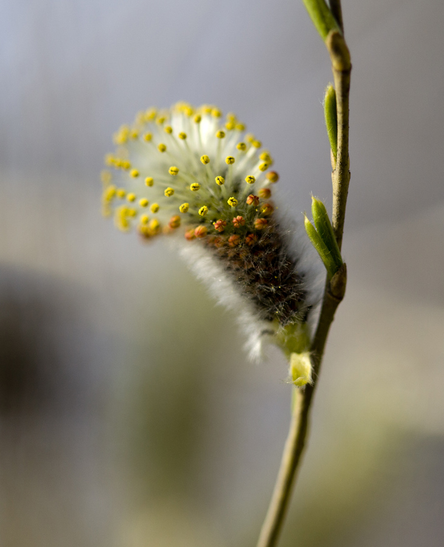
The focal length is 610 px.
Not the length, the width: how wide is the pussy willow catkin at (x=210, y=208)?
Answer:
16mm
What is the real-world size of the pussy willow catkin at (x=210, y=208) at its longest?
Answer:
30mm
